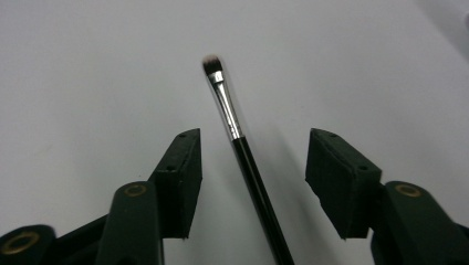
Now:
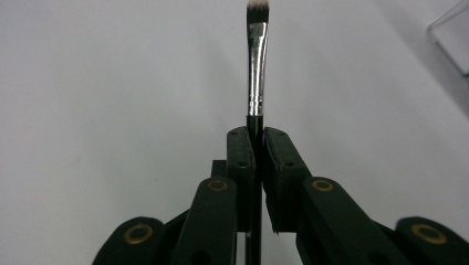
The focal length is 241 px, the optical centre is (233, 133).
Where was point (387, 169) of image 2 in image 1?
[425, 177]
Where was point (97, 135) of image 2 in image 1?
[76, 118]
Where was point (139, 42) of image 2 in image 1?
[135, 18]
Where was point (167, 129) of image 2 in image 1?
[158, 116]
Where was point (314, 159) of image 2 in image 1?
hidden
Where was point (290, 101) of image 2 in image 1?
[306, 90]
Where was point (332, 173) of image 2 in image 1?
hidden
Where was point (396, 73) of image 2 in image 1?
[432, 65]
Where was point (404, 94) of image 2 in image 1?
[443, 89]
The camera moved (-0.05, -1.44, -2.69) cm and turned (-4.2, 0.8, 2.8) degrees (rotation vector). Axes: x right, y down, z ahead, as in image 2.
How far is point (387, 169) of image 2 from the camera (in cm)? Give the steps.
Same point in image 1: (425, 177)
Lens distortion: small
With the camera's turn undone = (425, 177) rotated by (4.2, -0.8, -2.8) degrees = (419, 149)
Disparity in x = 419 - 387 = 32 px
Pixels from centre = 419 - 233 = 186 px
Depth = (focal length × move right - pixels from centre × move ahead) / disparity = (241 × (-0.05) - 186 × (-2.69)) / 32 = (-12.05 - (-500.34)) / 32 = 488.29 / 32 = 15.3 cm
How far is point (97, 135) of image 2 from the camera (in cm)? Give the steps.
Same point in image 1: (76, 118)
Lens distortion: small
With the camera's turn undone = (76, 118) rotated by (4.2, -0.8, -2.8) degrees = (69, 108)
Disparity in x = 69 - 97 = -28 px
Pixels from centre = 69 - 233 = -164 px
Depth = (focal length × move right - pixels from centre × move ahead) / disparity = (241 × (-0.05) - (-164) × (-2.69)) / (-28) = (-12.05 - 441.16) / (-28) = -453.21 / (-28) = 16.2 cm
